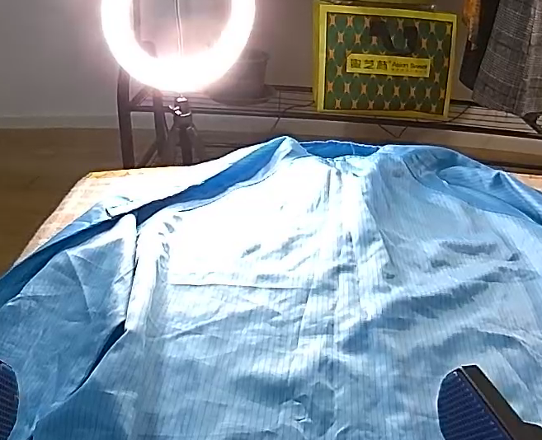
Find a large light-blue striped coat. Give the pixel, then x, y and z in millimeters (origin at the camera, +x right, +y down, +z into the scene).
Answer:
[303,361], at (27, 110, 386)

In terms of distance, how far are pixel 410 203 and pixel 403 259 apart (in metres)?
0.13

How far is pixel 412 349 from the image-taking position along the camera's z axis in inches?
15.54

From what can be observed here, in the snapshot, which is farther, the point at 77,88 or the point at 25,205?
the point at 77,88

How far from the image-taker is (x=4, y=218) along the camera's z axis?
118.3cm

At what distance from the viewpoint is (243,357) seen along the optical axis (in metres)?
0.40

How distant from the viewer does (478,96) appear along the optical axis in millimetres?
1098

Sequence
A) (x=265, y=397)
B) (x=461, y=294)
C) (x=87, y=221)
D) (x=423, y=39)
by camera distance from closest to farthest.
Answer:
1. (x=265, y=397)
2. (x=461, y=294)
3. (x=87, y=221)
4. (x=423, y=39)

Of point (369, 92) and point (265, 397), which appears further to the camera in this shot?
point (369, 92)

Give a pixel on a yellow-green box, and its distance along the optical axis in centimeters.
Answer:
[386,55], 111.5 centimeters

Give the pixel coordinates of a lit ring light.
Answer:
[176,11]

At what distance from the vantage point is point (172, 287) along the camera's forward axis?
481 mm

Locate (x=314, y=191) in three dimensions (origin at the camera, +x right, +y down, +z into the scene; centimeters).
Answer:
(5.3, -3.4, 61.4)

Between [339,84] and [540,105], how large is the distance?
0.52 meters

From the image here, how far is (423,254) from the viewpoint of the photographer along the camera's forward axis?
51.3 cm

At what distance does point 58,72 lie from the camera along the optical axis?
1577 mm

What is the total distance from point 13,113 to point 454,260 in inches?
65.20

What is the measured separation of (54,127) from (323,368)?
1593 mm

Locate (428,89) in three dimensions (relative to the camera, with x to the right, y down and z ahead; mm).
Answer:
(382, -312, 1157)

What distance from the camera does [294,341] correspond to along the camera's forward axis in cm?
40.6
